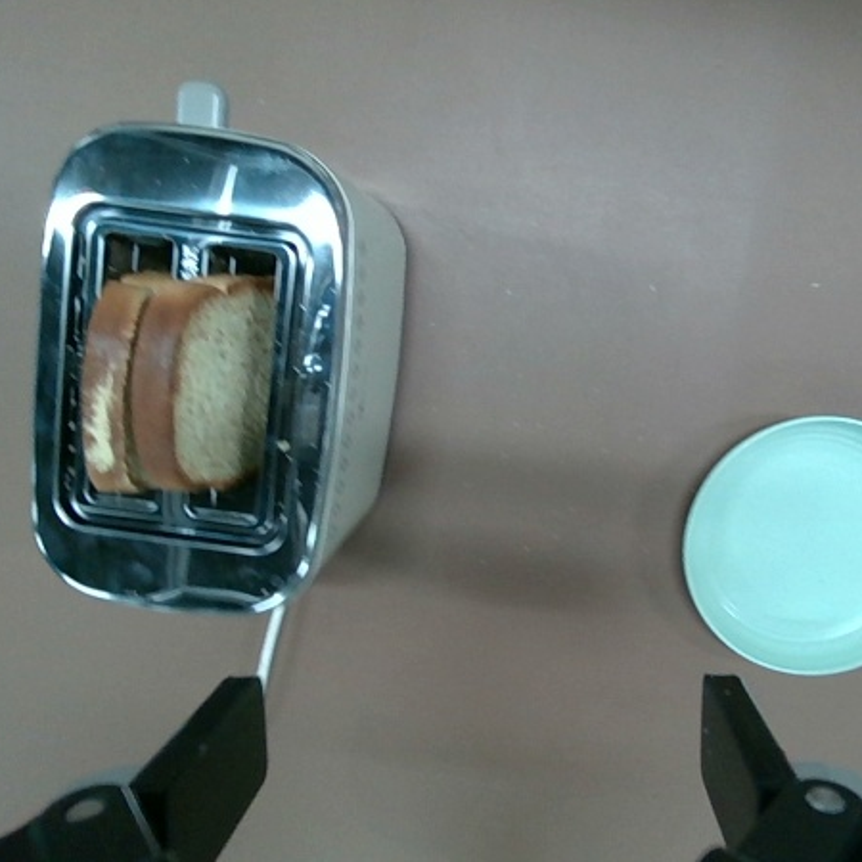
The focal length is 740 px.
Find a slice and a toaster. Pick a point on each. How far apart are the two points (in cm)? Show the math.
Slice: pixel (202, 364), depth ≈ 34.1 cm
Toaster: pixel (188, 200), depth ≈ 35.6 cm
Gap in the image plane ≈ 8.2 cm
Depth gap = 35.6 - 34.1 = 1.5 cm
Total distance = √(gap in the image plane² + depth gap²) = √(8.2² + 1.5²) = 8.3 cm
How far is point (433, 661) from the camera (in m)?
0.58
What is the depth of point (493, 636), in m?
0.58
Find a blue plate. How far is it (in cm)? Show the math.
Position in the image: (818, 531)
Edge pixels: (818, 416), (818, 673)
Size in the image = 673 - 416 = 257 px
Actual size ≈ 19.9 cm
Depth = focal length × actual size / size in the image = 740 × 19.9 / 257 = 57.3 cm
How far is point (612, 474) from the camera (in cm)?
56.3
